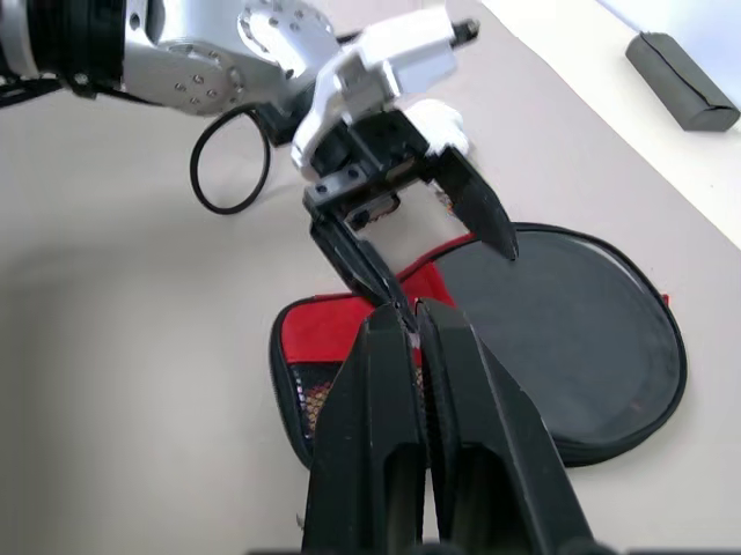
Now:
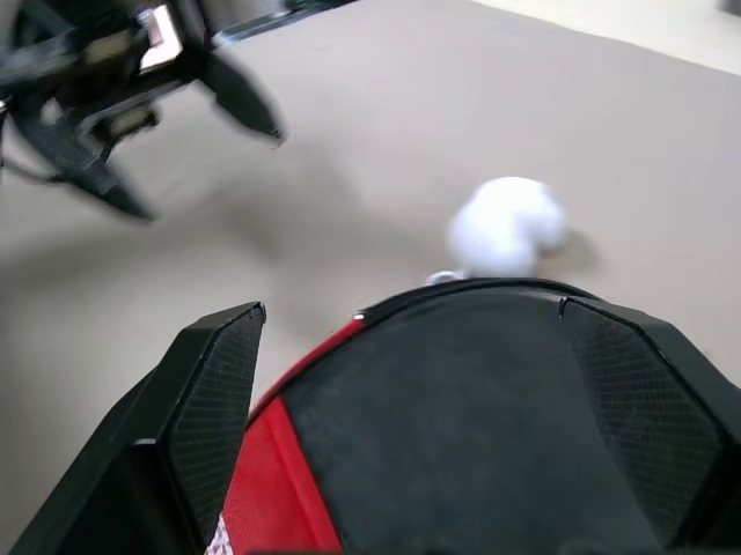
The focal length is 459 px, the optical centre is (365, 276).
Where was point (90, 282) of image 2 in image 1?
[30, 125]
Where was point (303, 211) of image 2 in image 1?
hidden
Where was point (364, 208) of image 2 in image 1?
hidden
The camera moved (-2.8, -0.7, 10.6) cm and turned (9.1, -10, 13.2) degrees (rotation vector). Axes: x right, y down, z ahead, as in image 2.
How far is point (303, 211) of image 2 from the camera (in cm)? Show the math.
Match in image 1: hidden, so can't triangulate
Depth ≈ 32.4 cm
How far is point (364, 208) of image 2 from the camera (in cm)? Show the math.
Match in image 1: hidden, so can't triangulate
Depth ≈ 32.0 cm
